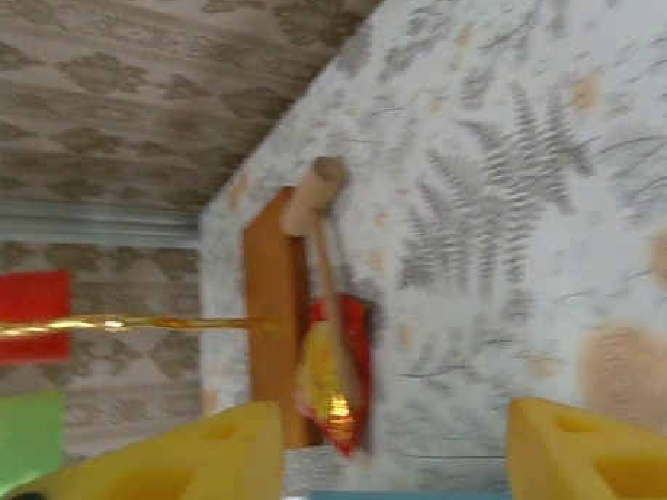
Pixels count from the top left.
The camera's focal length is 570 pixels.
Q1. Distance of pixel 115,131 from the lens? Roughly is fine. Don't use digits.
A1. six hundred one millimetres

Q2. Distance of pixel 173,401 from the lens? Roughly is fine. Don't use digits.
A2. eight hundred seventeen millimetres

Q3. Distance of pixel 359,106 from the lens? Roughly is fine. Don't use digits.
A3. four hundred fourteen millimetres

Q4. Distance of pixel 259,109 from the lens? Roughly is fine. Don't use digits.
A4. five hundred seventy millimetres

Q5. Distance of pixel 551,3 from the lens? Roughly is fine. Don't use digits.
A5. two hundred fifty-one millimetres

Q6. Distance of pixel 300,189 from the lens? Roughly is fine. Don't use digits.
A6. four hundred thirty-seven millimetres

